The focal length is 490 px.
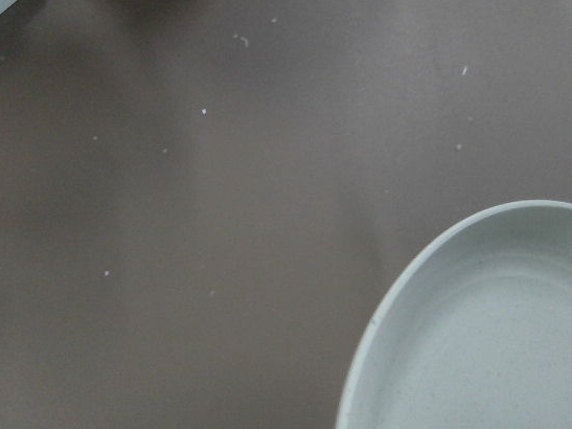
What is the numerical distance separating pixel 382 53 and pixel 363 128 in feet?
0.203

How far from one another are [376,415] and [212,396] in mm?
132

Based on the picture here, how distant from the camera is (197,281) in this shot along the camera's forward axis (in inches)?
11.67

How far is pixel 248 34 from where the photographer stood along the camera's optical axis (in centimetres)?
33.6

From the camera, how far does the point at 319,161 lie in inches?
13.09

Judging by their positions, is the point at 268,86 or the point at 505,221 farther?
the point at 268,86

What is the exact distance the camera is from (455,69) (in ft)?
1.236

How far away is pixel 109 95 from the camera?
30.4 centimetres

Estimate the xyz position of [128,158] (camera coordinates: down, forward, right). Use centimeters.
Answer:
(-3.4, 30.0, -9.6)

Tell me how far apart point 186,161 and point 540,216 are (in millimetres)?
203

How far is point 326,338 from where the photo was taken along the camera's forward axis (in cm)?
31.1

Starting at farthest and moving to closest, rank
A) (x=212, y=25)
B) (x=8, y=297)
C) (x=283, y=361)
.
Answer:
(x=212, y=25)
(x=283, y=361)
(x=8, y=297)

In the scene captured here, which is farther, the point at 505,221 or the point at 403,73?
the point at 403,73

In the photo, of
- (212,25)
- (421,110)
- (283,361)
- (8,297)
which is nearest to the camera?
(8,297)

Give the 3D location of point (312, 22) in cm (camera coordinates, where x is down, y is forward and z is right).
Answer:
(-13.8, 35.0, 1.9)

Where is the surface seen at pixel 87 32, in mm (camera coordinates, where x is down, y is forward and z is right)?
(-113, 307, -123)

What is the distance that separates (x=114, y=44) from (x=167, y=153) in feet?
0.252

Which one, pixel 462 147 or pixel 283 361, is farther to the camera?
pixel 462 147

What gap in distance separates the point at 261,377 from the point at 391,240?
0.127m

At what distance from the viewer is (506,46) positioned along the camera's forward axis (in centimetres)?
39.5

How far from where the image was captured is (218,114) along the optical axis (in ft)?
1.049

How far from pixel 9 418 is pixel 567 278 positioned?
288 millimetres

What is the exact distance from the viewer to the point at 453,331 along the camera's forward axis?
0.200 metres
